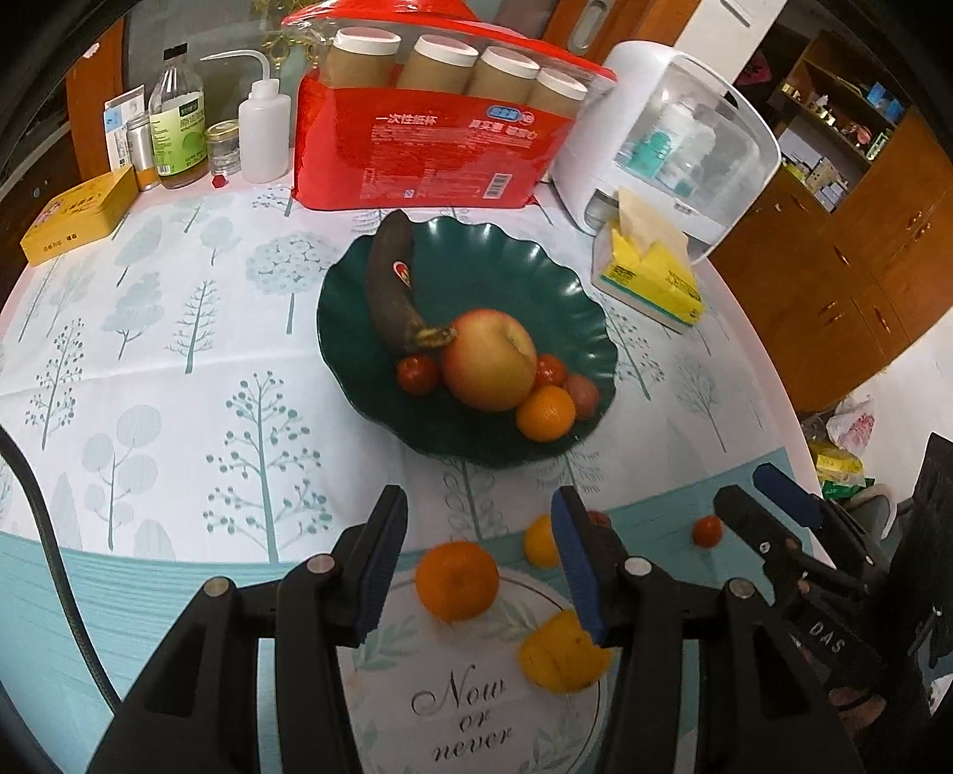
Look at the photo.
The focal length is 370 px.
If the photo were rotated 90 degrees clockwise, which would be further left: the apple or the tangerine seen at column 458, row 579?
the tangerine
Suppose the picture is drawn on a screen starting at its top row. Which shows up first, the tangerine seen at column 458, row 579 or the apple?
the apple
